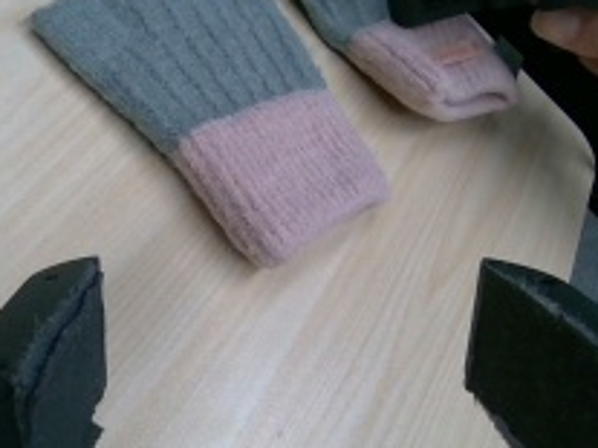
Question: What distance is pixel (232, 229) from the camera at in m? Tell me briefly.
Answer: Roughly 0.201 m.

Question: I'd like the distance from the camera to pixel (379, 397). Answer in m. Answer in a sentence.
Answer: It's about 0.219 m away.

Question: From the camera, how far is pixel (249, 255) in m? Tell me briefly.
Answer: Maybe 0.202 m.

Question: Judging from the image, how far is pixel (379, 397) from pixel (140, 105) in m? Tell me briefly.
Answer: Just about 0.129 m.

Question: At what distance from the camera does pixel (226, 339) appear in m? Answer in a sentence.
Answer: It's roughly 0.195 m from the lens.

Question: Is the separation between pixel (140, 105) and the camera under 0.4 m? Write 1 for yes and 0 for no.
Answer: 1

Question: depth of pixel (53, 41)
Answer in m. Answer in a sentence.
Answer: I'd say 0.202 m.

